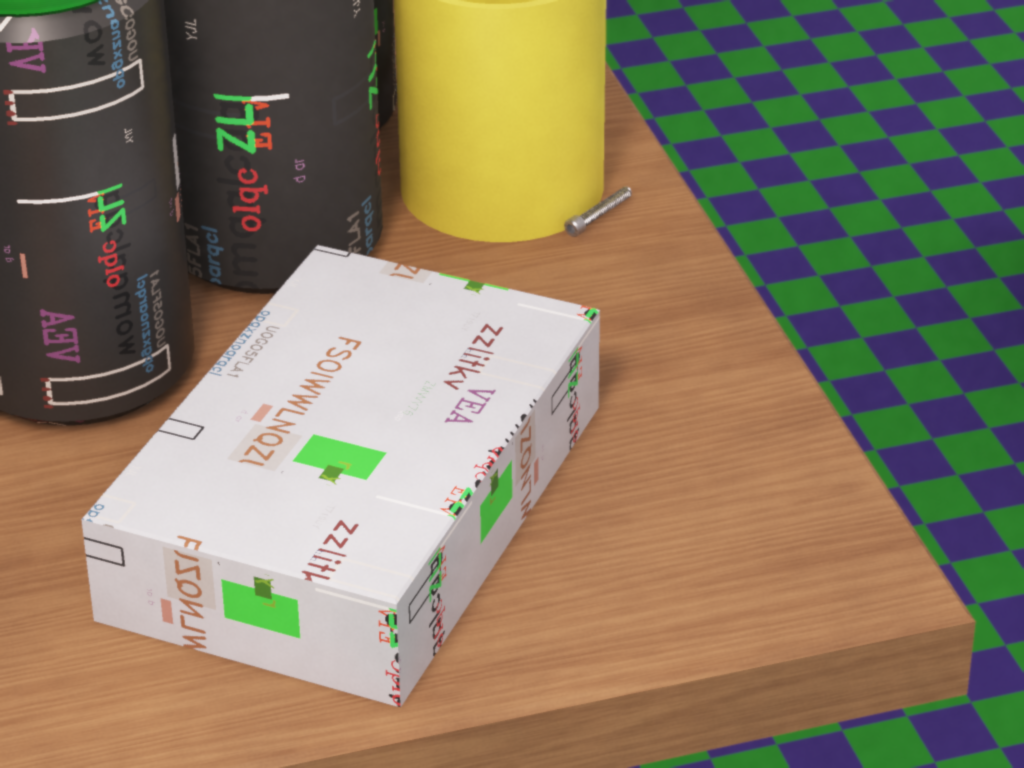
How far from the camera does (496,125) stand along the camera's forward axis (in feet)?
2.892

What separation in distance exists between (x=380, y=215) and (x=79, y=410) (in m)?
0.128

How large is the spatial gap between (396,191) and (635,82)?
6.355 ft

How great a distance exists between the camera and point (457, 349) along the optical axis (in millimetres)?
796

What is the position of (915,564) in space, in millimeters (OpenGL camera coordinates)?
(110, -49, -775)

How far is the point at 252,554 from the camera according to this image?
0.724 metres

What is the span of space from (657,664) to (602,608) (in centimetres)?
2.6

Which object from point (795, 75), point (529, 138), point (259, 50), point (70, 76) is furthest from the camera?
point (795, 75)

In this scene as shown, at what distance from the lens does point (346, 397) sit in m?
0.778

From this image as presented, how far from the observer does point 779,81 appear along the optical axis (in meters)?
2.847

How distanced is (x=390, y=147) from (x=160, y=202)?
0.548 feet

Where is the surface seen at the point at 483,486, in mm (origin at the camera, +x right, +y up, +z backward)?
(-8, -27, -752)

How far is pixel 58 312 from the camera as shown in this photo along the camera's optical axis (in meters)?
0.799

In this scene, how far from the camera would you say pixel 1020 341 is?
2.479 metres

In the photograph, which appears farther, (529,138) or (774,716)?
(529,138)

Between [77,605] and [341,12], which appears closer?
[77,605]

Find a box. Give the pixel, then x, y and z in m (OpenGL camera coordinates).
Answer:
(346, 473), at (-0.044, -0.024, -0.751)

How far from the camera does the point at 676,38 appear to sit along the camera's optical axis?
291.9cm
